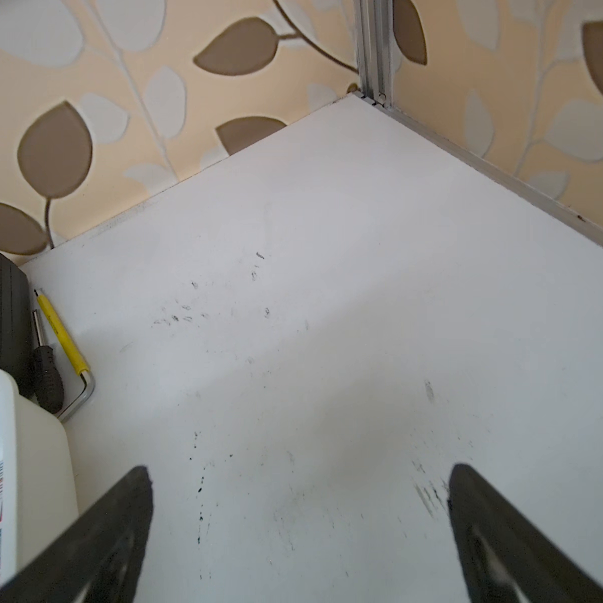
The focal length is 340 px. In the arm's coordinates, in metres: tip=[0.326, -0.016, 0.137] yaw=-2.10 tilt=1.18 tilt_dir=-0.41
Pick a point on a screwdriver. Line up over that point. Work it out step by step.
Screwdriver: pixel (48, 386)
Going straight down, the gripper lands at: (357, 544)
Error right in the picture ≈ -0.255 m
Error up in the picture ≈ 0.108 m
Picture right, in the arm's axes = (cos(yaw), sin(yaw)) = (cos(-2.10), sin(-2.10)) = (-0.505, -0.863)
Picture up, in the arm's axes = (-sin(yaw), cos(yaw)) = (0.863, -0.505)
Move = error right × picture right + error up × picture up = -0.255 × (-0.505, -0.863) + 0.108 × (0.863, -0.505) = (0.222, 0.166) m
New position = tip + move = (0.326, -0.016) + (0.222, 0.166) = (0.548, 0.150) m
Length of the move = √(0.222² + 0.166²) = 0.277 m
Already lined up (within 0.02 m)? 0.277 ≥ 0.02, so no
